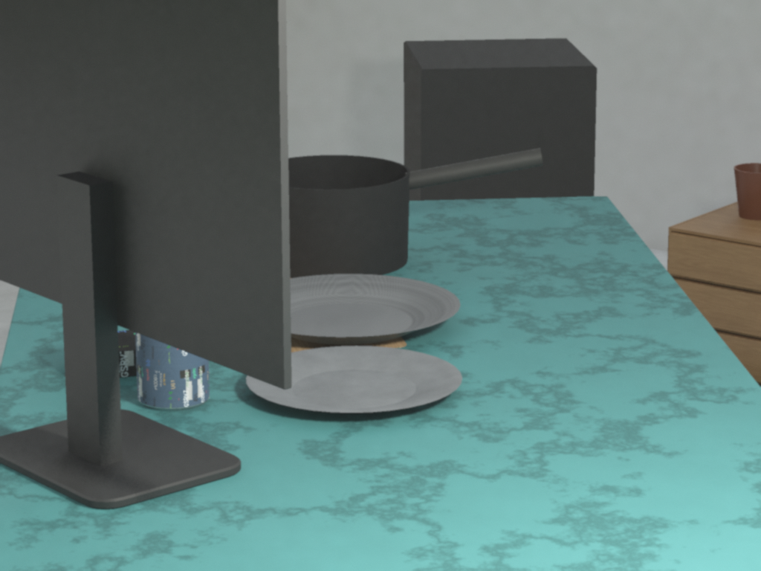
(1) What's the spatial distance between point (325, 366) and the plate near (362, 380)?
Solution: 0.05 m
(2) How far is the pot near (366, 213) from me, looking through this camera?
Solution: 2.76 m
(3) Of the two, point (463, 85) and point (108, 275), which one is farther back?
Solution: Point (463, 85)
(4) distance camera point (675, 210)
Solution: 5.82 m
(5) From this vantage point, how far off is the plate near (362, 380)?
Solution: 2.38 m
(6) How far back from the lens is point (191, 360)?
Solution: 2.29 m
(7) For point (303, 147) and point (325, 366), which is farther from the camera?
Solution: Point (303, 147)
